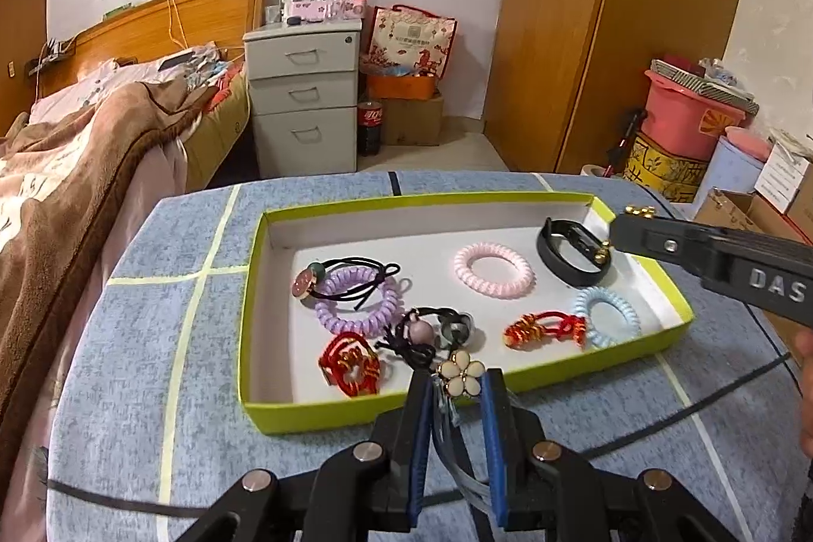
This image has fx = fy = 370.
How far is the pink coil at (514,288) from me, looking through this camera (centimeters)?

24.0 cm.

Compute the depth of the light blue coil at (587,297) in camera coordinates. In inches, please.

9.6 in.

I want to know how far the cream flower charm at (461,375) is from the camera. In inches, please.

4.6 in.

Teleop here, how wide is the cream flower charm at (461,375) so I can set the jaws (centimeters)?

1.5 cm.

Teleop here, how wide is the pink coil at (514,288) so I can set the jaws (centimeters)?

5.6 cm.

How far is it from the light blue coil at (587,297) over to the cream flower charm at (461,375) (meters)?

0.156 m.

